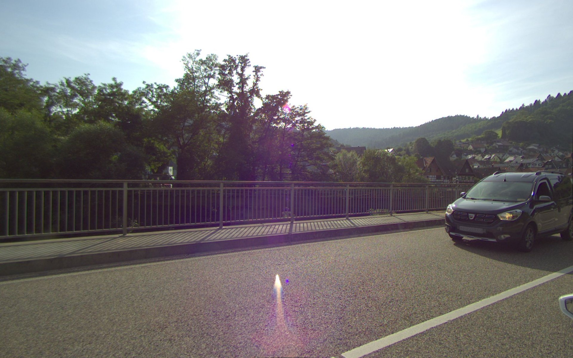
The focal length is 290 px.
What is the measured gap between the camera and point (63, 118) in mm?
39399

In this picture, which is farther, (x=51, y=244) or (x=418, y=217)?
(x=51, y=244)

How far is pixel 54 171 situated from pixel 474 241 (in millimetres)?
28747

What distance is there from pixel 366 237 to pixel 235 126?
1364 inches

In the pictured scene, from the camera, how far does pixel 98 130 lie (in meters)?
25.4

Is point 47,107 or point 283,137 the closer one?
point 283,137

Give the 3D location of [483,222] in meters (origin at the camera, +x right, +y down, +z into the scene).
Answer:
(5.07, 1.04, 7.66)

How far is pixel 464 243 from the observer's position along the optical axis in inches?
277

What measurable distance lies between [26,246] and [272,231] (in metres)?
28.7

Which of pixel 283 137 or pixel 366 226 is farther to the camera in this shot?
pixel 283 137

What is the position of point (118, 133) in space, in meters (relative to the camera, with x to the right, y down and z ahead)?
(-15.61, -4.19, 26.98)

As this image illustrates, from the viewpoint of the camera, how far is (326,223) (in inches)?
339

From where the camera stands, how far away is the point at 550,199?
25.0 ft

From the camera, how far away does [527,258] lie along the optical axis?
5.88 m

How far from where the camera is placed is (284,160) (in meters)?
37.3

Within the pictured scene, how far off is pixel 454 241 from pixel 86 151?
2840 centimetres

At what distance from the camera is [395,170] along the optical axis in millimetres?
62083

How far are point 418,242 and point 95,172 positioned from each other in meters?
25.4

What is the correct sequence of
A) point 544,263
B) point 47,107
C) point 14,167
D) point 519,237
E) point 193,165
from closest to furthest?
point 544,263 < point 519,237 < point 14,167 < point 193,165 < point 47,107

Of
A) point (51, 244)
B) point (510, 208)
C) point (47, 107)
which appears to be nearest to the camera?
point (510, 208)

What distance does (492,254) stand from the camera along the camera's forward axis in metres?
6.09

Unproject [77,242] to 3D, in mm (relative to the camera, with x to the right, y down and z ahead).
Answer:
(-19610, 5482, 27262)

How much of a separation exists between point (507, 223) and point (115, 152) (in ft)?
97.2
